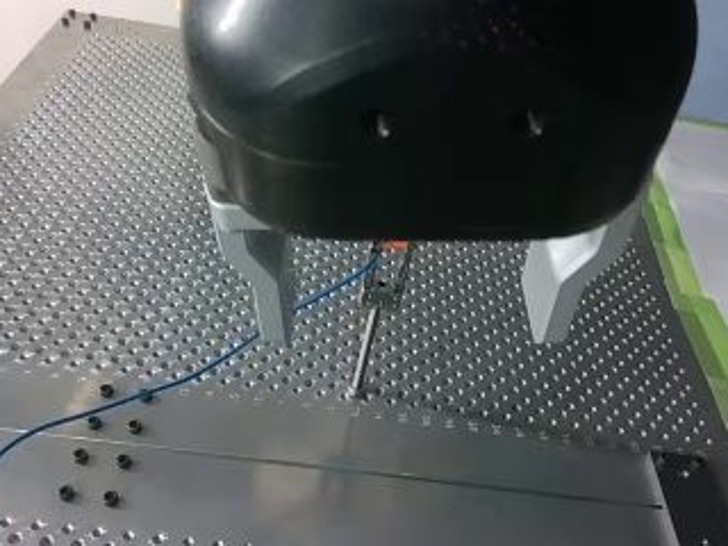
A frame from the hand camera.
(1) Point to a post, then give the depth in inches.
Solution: (367, 342), 21.3 inches
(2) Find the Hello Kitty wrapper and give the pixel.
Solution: I can't find the Hello Kitty wrapper in this picture.
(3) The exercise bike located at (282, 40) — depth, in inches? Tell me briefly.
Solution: I can't see the exercise bike here.
